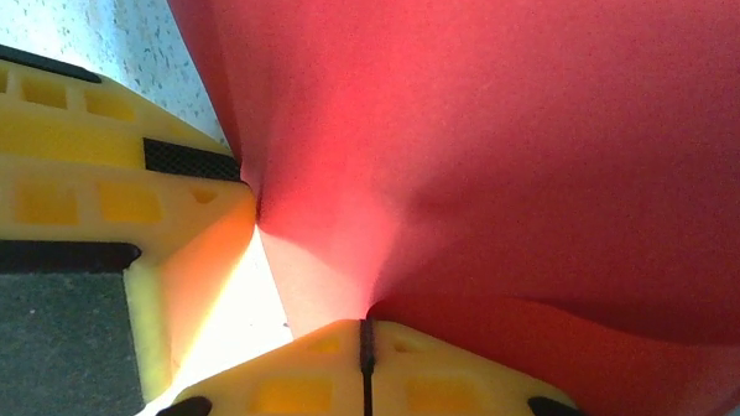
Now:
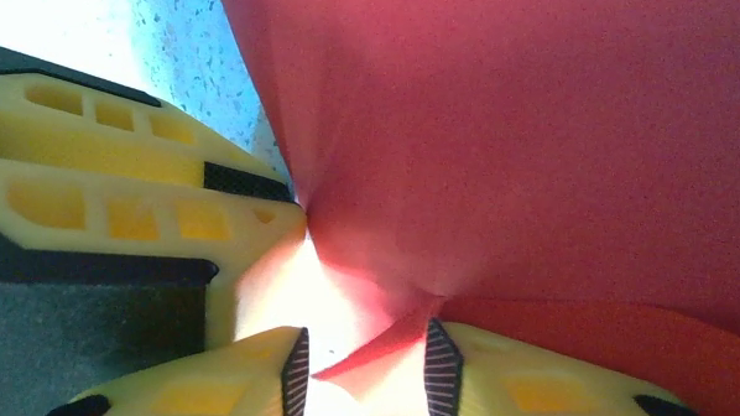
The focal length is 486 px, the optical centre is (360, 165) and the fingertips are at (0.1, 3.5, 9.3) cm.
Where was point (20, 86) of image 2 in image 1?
out of view
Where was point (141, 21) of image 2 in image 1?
out of view
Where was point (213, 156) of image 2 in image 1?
[154, 132]
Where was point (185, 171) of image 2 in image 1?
[121, 149]
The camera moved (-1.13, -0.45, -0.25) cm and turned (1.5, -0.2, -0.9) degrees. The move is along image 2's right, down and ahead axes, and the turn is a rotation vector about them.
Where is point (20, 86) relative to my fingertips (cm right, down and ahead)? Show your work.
In image 1: out of view, so can't triangulate
Depth by eye ≈ 8.9 cm
Right of the camera = (x - centre x) * depth / focal length = (20 - 360) * 8.9 / 486 = -6.2 cm
Down from the camera = (y - centre y) * depth / focal length = (86 - 165) * 8.9 / 486 = -1.4 cm
Offset = (right, down, depth) - fingertips = (-6.2, -1.4, 8.9) - (0.1, 3.5, 9.3) = (-6.3, -4.9, -0.4) cm
Between the fingers? no
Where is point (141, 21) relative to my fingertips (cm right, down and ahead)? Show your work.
In image 1: out of view, so can't triangulate
Depth by eye ≈ 14.6 cm
Right of the camera = (x - centre x) * depth / focal length = (141 - 360) * 14.6 / 486 = -6.6 cm
Down from the camera = (y - centre y) * depth / focal length = (21 - 165) * 14.6 / 486 = -4.3 cm
Offset = (right, down, depth) - fingertips = (-6.6, -4.3, 14.6) - (0.1, 3.5, 9.3) = (-6.7, -7.8, 5.3) cm
Between the fingers? no
